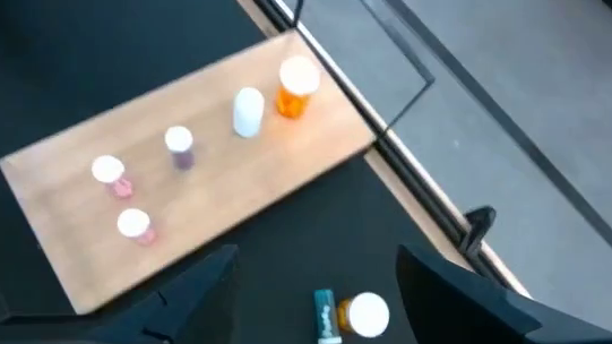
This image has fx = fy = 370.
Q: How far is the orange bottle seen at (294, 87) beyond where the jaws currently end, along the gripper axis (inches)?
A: about 13.1 in
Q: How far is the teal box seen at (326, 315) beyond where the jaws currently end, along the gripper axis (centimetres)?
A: about 26.4 cm
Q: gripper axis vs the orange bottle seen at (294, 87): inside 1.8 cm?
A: nope
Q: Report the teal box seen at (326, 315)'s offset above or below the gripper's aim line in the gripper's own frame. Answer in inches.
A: down 8.8 in
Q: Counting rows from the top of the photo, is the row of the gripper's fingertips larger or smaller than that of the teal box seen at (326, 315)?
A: smaller
